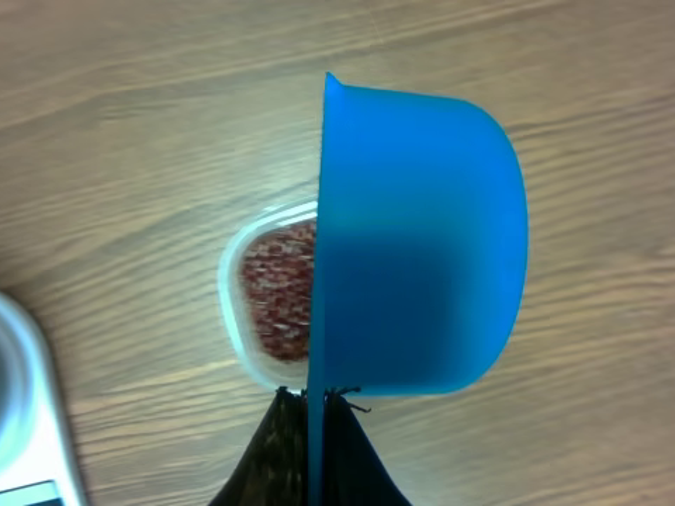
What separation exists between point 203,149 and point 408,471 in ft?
0.97

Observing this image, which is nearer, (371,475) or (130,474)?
(371,475)

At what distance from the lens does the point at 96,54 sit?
13.34 inches

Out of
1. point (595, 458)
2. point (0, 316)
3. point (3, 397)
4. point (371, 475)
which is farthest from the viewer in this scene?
point (595, 458)

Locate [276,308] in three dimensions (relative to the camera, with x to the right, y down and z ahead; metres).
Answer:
(-0.041, 0.037, 0.304)

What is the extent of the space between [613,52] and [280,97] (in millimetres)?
265

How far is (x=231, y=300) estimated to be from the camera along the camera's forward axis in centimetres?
27.5

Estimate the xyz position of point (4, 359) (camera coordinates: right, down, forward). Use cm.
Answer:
(-22.4, 7.1, 29.6)

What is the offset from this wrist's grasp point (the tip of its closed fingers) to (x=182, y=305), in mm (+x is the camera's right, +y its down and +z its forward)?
(-116, 6, 251)

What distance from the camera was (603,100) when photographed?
36.4 cm

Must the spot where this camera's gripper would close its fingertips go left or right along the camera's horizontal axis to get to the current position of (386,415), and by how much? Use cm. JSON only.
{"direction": "right", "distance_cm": 4.1}

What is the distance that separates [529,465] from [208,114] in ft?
1.22

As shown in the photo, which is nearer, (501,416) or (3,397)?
(3,397)

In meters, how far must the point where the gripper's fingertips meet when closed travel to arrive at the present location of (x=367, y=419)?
0.28

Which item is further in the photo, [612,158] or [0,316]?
[612,158]

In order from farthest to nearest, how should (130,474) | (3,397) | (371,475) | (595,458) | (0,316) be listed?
(595,458)
(130,474)
(0,316)
(3,397)
(371,475)

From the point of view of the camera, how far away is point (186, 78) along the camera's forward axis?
1.127 feet

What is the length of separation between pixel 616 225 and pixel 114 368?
407 millimetres

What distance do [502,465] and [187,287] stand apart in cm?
28.4

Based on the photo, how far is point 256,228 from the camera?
0.28m

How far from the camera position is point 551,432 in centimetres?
36.6

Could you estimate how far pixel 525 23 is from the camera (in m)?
0.36

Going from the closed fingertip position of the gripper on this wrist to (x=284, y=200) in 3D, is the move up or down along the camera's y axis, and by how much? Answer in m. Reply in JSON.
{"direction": "up", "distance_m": 0.075}

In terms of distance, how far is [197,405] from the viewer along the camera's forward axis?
0.35 meters

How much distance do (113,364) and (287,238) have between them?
0.570ft

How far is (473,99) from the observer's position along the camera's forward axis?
1.174 feet

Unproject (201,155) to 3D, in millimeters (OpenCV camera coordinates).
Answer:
(-104, -75, 345)
